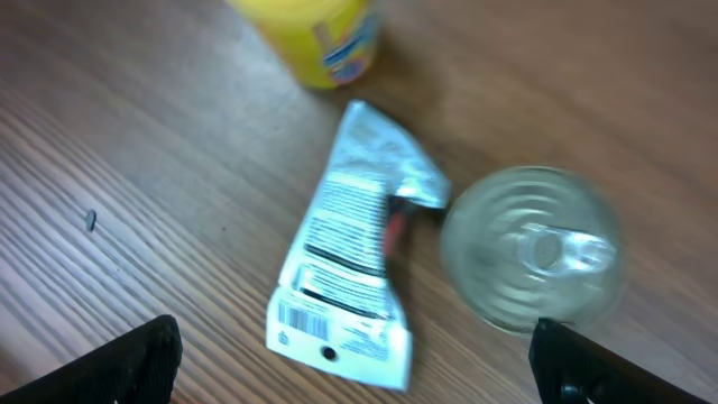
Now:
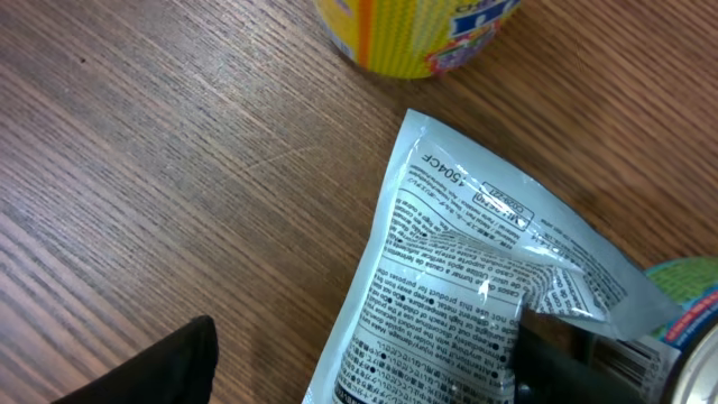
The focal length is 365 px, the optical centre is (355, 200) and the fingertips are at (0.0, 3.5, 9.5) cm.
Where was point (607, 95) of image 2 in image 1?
[445, 90]
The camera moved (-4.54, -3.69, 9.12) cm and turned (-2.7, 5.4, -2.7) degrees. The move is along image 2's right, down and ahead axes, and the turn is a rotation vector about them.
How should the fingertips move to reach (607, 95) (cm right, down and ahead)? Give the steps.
Same point in image 1: (445, 90)
Lens distortion: small
Corrected for the turn = (445, 90) rotated by (2.7, -5.4, 2.7) degrees = (416, 77)
Disparity in x = 416 - 607 = -191 px
Pixels from centre = 416 - 355 = 61 px
Depth = (focal length * move right - pixels from centre * move ahead) / disparity = (365 * (-4.54) - 61 * 9.12) / (-191) = (-1657.1 - 556.32) / (-191) = -2213.42 / (-191) = 11.6 cm
Right of the camera = (x - centre x) * depth / focal length = (607 - 355) * 11.6 / 365 = 8.0 cm
Down from the camera = (y - centre y) * depth / focal length = (95 - 200) * 11.6 / 365 = -3.3 cm
From the fingertips = (right, down, depth) - fingertips = (8.0, -3.3, 11.6) - (0.0, 3.5, 9.5) = (8.0, -6.8, 2.1) cm
Would closing now pinch that exact spot? no
